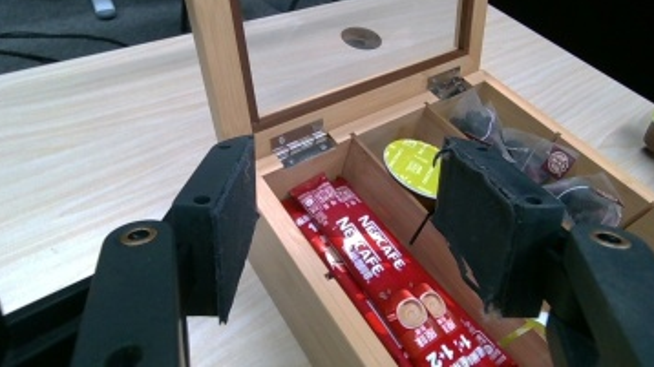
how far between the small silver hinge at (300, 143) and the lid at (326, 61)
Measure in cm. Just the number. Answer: 5.3
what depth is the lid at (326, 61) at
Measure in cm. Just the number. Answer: 24.6
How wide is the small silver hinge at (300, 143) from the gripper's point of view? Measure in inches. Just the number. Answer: 0.8
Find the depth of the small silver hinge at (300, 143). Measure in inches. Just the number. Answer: 9.6
